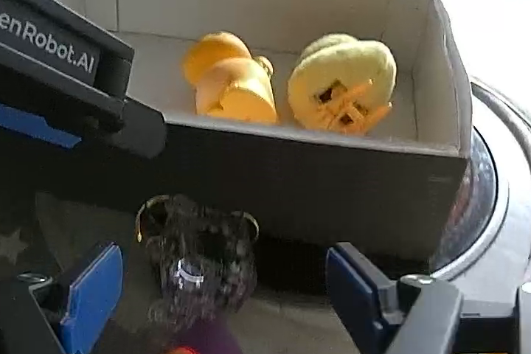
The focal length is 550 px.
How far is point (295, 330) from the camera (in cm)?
22.6
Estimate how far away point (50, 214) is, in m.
0.283
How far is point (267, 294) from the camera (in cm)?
24.2
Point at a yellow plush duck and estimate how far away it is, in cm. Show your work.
Location: (344, 77)
Endpoints: (291, 75), (393, 91)
Span in pixels = sqrt((393 - 291)^2 + (91 - 75)^2) = 103 px
Real span ≈ 5.9 cm
Depth = focal length * real span / span in pixels = 550 * 5.9 / 103 = 31.5 cm
